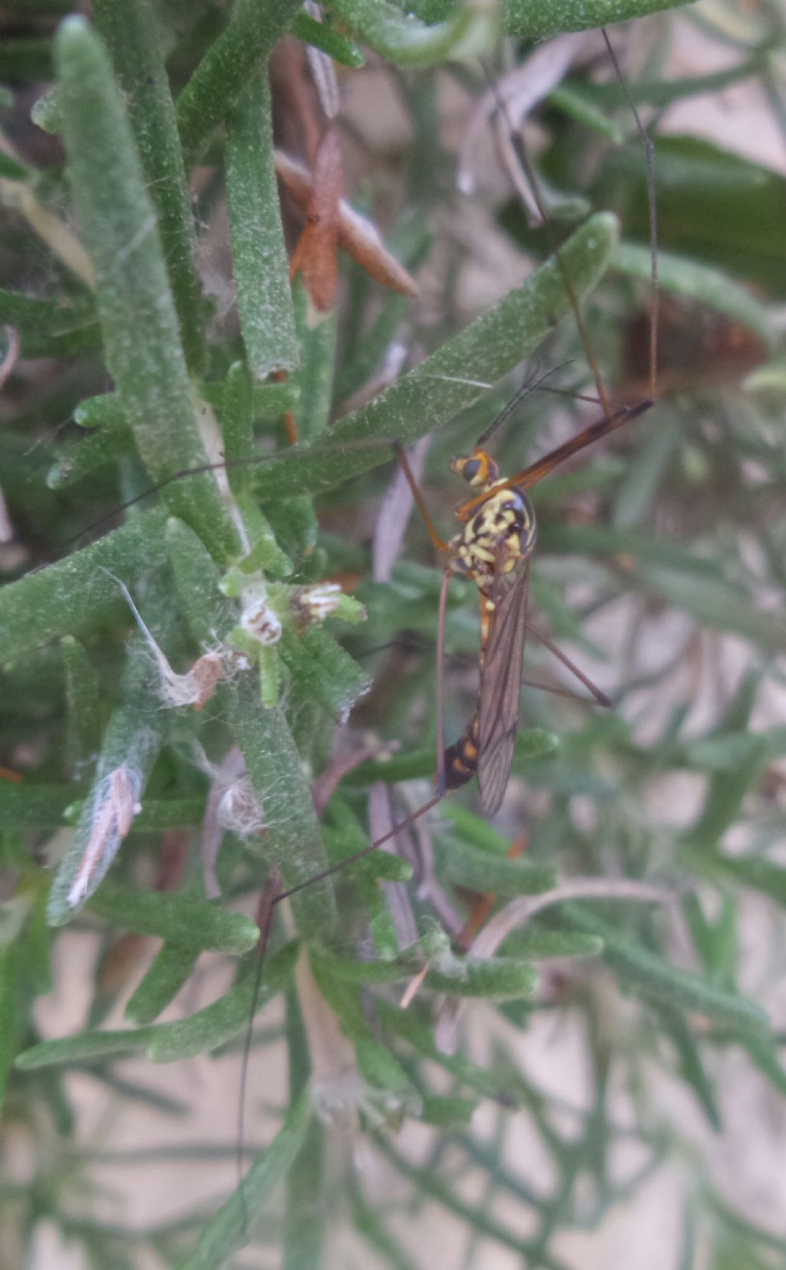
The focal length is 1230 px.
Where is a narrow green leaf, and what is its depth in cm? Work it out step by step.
Pixel: (132, 281)
Endpoints: (67, 18), (220, 555)
Span in the image = √((220 - 67)² + (555 - 18)²) = 558 px
True span ≈ 2.3 cm
Depth = focal length · true span / span in the image = 1230 · 2.3 / 558 = 5.1 cm
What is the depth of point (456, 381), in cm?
5.8
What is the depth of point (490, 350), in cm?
5.6
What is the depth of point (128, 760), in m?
0.063
